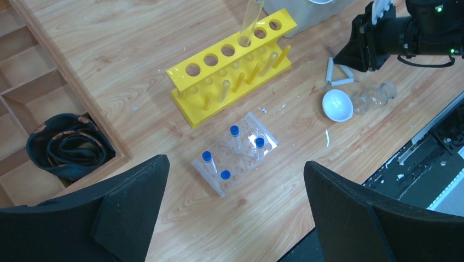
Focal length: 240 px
1. What's the fingertip-to-target distance if the target is the white bowl at column 337, row 103, in cm?
The white bowl at column 337, row 103 is 37.8 cm away.
2. you're the gripper. is the blue cap at column 224, row 174 less than 8 cm from your fingertips? (Y/N)
N.
